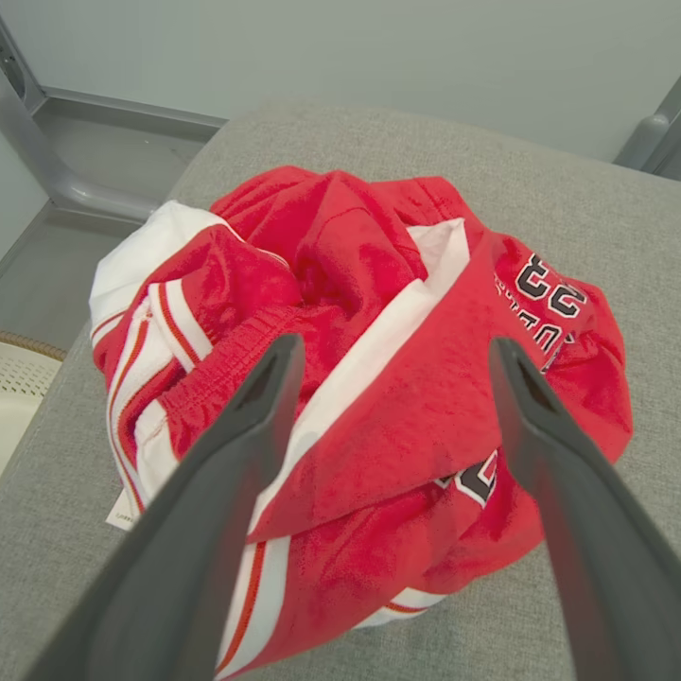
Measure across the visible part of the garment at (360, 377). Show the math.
Real size ~ 23.3 cm
Edge pixels: (289, 167), (437, 602)
Apparent size = sqrt((437 - 289)**2 + (602 - 167)**2) = 459 px
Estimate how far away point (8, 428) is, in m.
0.595
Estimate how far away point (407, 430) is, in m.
0.168
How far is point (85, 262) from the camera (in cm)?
67.0
